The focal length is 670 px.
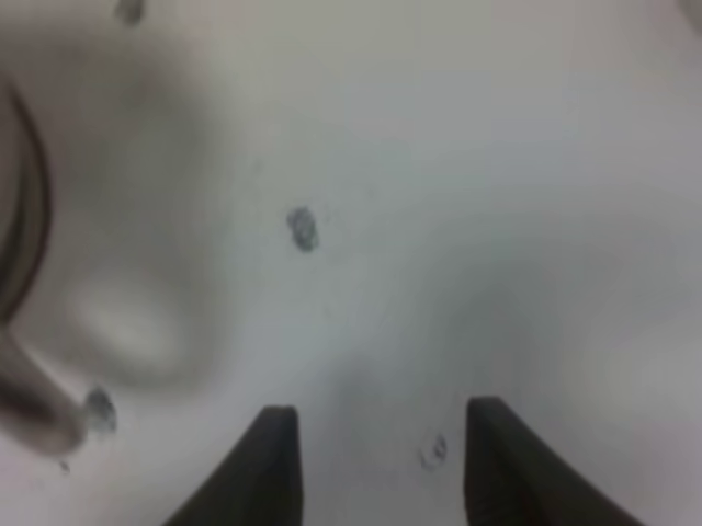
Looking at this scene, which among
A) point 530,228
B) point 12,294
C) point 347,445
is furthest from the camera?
point 530,228

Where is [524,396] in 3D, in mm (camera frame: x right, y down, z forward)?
(55, 42, 216)

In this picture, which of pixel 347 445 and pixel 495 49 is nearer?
pixel 347 445

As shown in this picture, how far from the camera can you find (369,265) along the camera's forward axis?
0.20 meters

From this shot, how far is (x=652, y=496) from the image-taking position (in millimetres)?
230

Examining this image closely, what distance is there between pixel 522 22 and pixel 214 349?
0.16 m

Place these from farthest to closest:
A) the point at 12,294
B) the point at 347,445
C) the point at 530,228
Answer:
the point at 530,228 → the point at 347,445 → the point at 12,294

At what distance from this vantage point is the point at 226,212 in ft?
0.61

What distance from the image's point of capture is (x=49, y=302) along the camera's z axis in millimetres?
166

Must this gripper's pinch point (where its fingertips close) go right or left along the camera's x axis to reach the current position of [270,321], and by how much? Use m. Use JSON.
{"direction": "left", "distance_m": 0.026}

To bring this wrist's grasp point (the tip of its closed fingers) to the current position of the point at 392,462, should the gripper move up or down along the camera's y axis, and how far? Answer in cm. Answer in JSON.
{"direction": "down", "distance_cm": 2.8}

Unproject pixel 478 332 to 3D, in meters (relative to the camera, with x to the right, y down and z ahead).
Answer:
(0.040, 0.022, 0.212)

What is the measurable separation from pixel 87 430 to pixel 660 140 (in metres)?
0.22

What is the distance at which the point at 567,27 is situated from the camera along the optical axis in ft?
0.81

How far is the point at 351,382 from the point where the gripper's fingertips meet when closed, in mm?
72

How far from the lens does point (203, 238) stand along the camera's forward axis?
0.597 ft

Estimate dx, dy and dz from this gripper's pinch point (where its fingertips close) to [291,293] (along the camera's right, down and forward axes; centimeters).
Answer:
(-2.0, -2.2, 6.8)

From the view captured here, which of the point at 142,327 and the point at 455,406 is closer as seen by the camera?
the point at 142,327

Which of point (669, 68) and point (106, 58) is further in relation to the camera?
point (669, 68)

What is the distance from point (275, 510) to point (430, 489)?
0.12m

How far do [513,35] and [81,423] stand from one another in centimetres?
18.5

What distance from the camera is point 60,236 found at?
16.9cm

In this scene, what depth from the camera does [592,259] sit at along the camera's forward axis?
0.771 ft

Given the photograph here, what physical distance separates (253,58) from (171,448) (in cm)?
11.1

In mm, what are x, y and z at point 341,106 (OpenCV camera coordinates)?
(-4, -48, 205)

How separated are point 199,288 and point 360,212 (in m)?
0.05

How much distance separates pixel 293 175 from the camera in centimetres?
19.5
